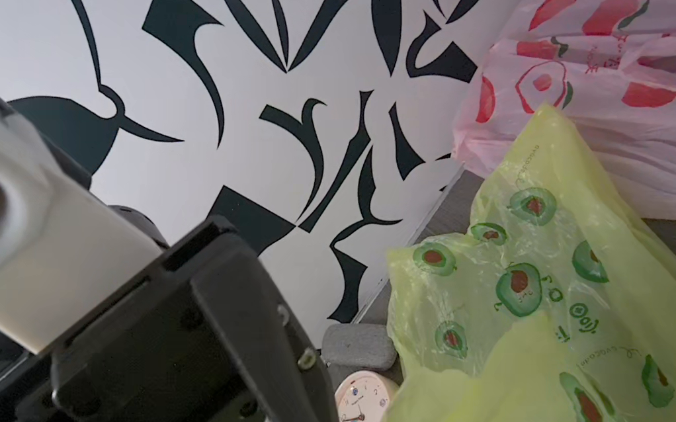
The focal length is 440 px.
[request] What's the distance between the spot at (428, 349) and the spot at (483, 155), in cm?
[reply] 25.3 cm
[request] Please verify whether the lens is less than 100 cm from the spot at (312, 301). True or false?
[reply] true
[request] For this image, determine the depth of the spot at (350, 180). Answer in cm.
[reply] 71.1 cm
[request] I need to know which is nearer the camera, the spot at (408, 158) or the spot at (588, 0).
[reply] the spot at (588, 0)
